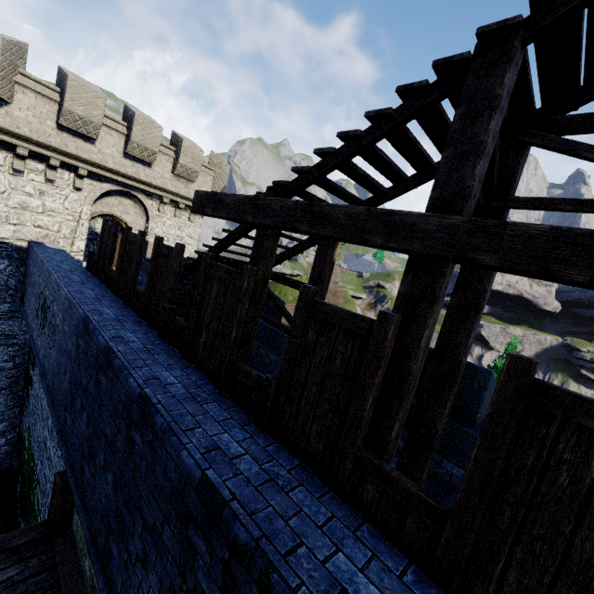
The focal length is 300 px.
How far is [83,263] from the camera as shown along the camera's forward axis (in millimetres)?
15422

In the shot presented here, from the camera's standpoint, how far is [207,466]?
8.57 feet

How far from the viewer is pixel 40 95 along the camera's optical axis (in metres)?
11.1

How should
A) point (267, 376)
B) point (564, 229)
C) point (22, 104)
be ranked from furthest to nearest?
point (22, 104), point (267, 376), point (564, 229)

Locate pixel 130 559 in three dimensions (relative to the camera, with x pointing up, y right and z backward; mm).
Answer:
(-2895, -1839, -3279)

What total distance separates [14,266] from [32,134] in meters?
5.25

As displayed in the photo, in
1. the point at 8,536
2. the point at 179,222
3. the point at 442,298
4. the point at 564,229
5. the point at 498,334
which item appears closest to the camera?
the point at 564,229

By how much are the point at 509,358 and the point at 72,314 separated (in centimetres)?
722

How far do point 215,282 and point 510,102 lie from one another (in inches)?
168

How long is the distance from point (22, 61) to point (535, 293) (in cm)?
8119

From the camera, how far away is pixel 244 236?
17.4 ft

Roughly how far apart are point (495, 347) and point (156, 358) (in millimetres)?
75955

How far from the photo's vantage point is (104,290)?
24.3 feet

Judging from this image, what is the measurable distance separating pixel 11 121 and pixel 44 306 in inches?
303

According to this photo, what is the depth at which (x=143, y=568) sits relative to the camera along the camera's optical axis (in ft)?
10.0

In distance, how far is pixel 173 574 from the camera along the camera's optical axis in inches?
105

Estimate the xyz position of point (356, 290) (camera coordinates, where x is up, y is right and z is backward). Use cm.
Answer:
(132, 1311, -6506)

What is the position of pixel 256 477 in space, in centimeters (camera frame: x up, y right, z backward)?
(-160, -36, -263)

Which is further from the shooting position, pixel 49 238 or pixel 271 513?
pixel 49 238

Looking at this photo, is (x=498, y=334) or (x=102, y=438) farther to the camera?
(x=498, y=334)

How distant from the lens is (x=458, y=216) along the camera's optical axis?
8.43ft

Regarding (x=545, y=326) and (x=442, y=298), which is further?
(x=545, y=326)

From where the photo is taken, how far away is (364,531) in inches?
93.0
